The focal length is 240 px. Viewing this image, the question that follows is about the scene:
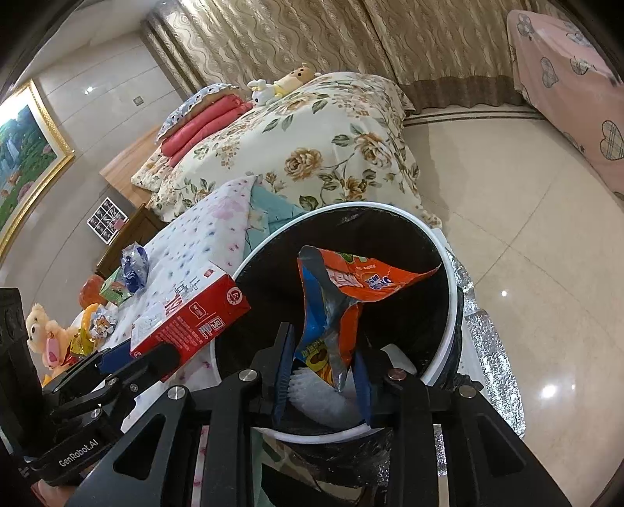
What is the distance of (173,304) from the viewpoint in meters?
0.13

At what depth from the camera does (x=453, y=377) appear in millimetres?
137

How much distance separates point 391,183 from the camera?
70.8cm

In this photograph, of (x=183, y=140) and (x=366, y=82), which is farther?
(x=183, y=140)

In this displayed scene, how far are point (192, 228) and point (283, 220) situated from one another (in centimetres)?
20.1

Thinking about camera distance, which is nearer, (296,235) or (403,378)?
(403,378)

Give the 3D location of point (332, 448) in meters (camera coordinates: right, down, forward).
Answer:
(0.010, 0.110, 0.116)

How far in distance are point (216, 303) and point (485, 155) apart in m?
1.25

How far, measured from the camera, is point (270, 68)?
55.36 inches

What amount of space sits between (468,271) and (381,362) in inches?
25.31

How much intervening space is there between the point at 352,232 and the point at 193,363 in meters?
0.19

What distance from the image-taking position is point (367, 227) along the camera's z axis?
217 millimetres

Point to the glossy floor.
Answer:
(527,273)

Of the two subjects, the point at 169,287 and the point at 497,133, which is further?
the point at 497,133

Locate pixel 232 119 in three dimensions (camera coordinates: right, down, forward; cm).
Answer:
(-47.9, -84.4, 111.5)

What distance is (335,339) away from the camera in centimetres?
9.5

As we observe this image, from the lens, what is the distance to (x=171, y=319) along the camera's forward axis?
122mm

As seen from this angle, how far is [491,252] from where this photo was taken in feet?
1.91
